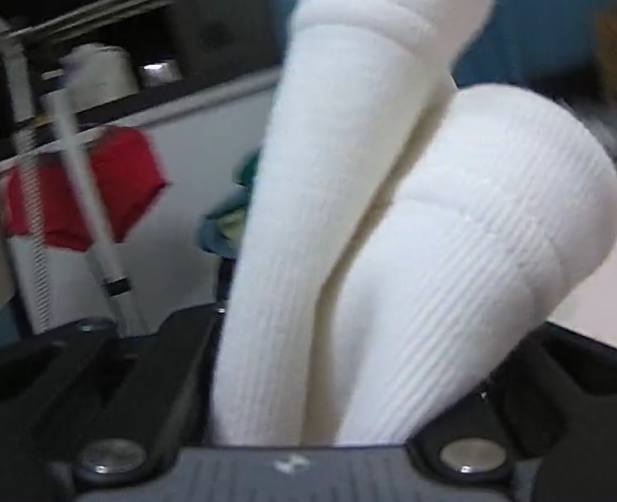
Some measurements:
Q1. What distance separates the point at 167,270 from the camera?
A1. roughly 1.86 meters

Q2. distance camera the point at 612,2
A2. roughly 1.66 meters

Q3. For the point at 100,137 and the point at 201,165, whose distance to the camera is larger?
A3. the point at 201,165

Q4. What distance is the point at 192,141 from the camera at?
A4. roughly 1.81 meters

